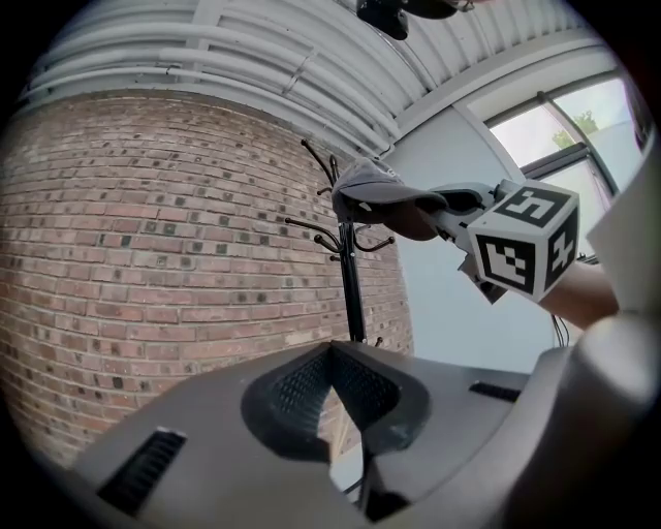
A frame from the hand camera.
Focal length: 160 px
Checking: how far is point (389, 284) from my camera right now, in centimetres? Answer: About 116.1 centimetres
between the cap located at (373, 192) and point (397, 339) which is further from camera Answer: Point (397, 339)
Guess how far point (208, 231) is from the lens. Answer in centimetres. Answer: About 49.8 centimetres
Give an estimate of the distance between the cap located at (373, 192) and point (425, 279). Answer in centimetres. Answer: About 127.2 centimetres
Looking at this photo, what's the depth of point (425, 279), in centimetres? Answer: About 121.7 centimetres
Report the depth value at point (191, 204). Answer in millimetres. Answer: About 471 millimetres
